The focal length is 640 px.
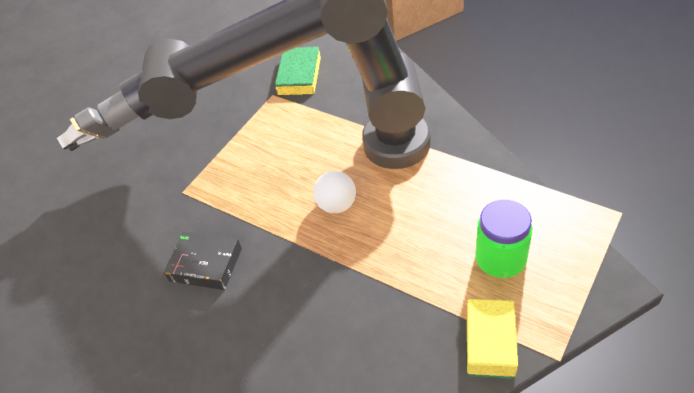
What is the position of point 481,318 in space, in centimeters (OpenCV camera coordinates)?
(17.5, 15.9, 83.5)

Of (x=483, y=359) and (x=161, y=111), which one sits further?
(x=161, y=111)

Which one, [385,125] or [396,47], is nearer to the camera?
[396,47]

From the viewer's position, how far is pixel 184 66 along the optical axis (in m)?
0.973

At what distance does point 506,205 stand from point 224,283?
16.65 inches

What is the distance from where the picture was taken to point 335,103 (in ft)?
3.908

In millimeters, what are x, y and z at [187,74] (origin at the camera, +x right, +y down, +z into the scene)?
(-242, -185, 976)

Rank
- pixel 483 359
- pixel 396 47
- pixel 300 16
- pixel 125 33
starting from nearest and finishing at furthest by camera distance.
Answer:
pixel 483 359 → pixel 300 16 → pixel 396 47 → pixel 125 33

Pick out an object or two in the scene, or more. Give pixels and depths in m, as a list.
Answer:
- jar (503,238): 0.842 m
- box (203,260): 0.961 m

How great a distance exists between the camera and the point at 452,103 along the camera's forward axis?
45.49 inches

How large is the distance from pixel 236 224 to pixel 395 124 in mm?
300

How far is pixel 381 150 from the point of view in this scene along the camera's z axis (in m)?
1.052

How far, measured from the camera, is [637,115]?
2061mm

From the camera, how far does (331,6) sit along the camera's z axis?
2.719ft

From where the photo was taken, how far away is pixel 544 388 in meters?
1.533

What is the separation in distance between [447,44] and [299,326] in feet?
5.675

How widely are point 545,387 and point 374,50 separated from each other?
1012mm

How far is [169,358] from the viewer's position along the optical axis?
0.895 m
